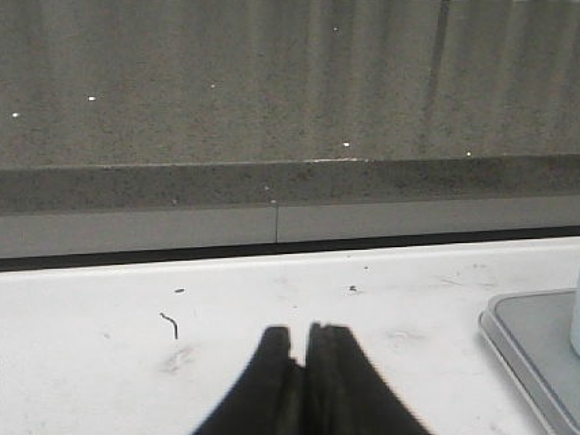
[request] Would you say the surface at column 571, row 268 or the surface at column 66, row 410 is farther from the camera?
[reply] surface at column 571, row 268
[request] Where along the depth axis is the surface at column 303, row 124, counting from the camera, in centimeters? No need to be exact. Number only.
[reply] 63
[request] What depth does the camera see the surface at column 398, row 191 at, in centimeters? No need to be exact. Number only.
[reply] 59
